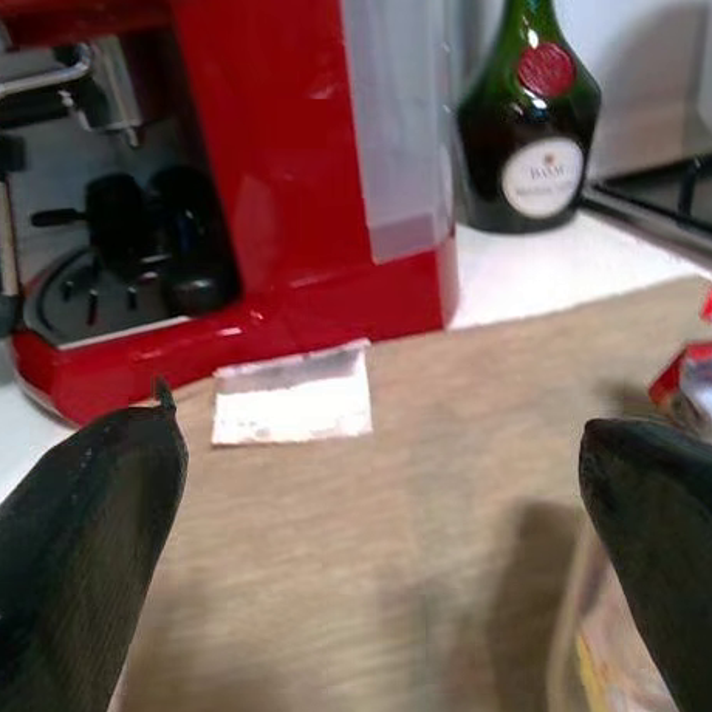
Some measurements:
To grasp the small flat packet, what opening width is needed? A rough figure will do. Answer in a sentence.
The breadth of the small flat packet is about 7 centimeters.

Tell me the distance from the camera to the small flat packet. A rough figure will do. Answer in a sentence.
In camera coordinates, the small flat packet has a depth of 30 centimeters.

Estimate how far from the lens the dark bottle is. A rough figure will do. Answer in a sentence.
Along the camera's viewing axis, the dark bottle is 41 centimeters out.

